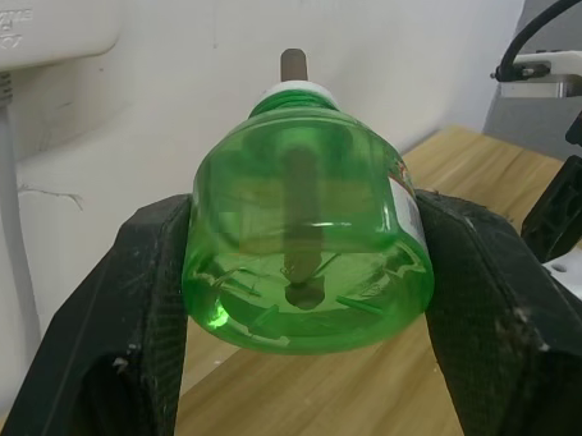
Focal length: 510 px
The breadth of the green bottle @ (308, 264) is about 3.9cm.
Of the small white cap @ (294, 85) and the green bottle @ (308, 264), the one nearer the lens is the green bottle.
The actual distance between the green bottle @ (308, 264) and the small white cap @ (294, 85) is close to 5.2cm.
